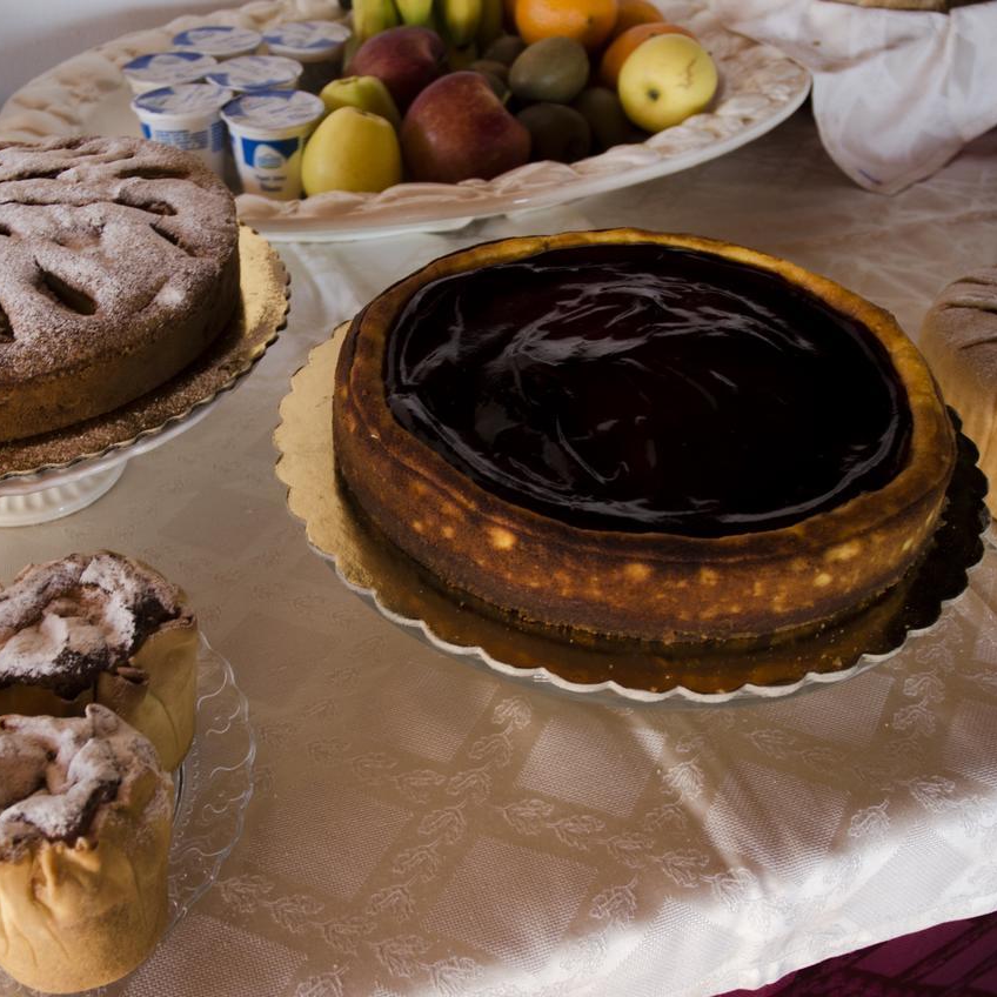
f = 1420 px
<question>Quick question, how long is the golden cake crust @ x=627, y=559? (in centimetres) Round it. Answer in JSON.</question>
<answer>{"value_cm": 26}</answer>
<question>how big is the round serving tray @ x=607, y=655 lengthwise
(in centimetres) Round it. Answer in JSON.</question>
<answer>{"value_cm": 29}</answer>
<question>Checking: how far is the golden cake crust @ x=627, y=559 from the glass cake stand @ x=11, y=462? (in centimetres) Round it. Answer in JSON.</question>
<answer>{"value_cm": 31}</answer>
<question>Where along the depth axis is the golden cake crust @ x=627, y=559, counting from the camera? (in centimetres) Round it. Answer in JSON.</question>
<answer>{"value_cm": 60}</answer>
